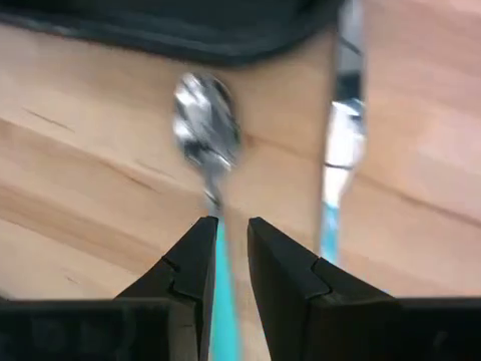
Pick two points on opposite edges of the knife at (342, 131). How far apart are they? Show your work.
Real size ≈ 1.9 cm
Opposite edges: (328, 130), (364, 134)
Apparent size = √((364 - 328)² + (134 - 130)²) = 36 px
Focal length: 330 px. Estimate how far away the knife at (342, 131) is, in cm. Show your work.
Depth = focal length × real size / apparent size = 330 × 1.9 / 36 = 17.4 cm
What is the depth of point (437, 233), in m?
0.176
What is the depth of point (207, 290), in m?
0.070
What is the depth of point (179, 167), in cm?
20.6
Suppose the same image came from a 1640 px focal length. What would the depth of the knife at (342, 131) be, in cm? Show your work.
Depth = focal length × real size / apparent size = 1640 × 1.9 / 36 = 86.6 cm
